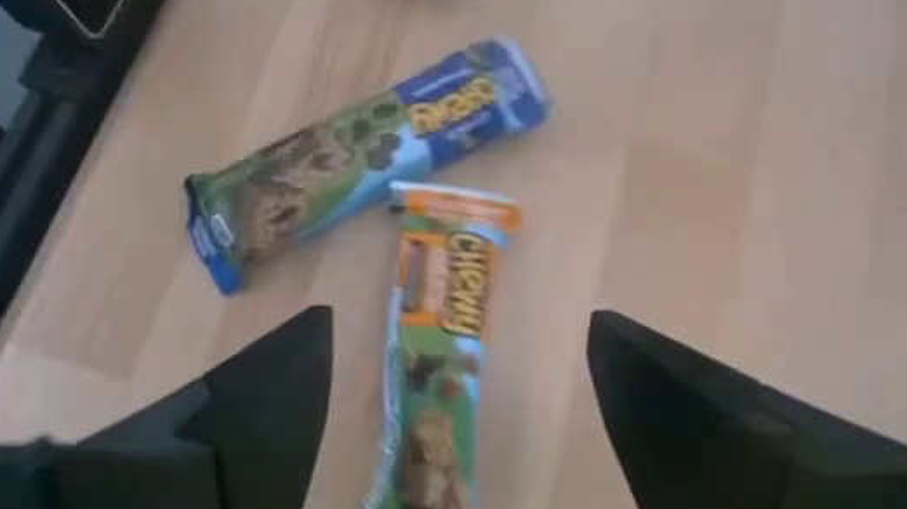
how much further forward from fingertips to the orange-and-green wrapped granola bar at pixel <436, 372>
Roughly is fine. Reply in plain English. The approach depth from the fingertips to the orange-and-green wrapped granola bar at pixel <436, 372> is about 5 centimetres.
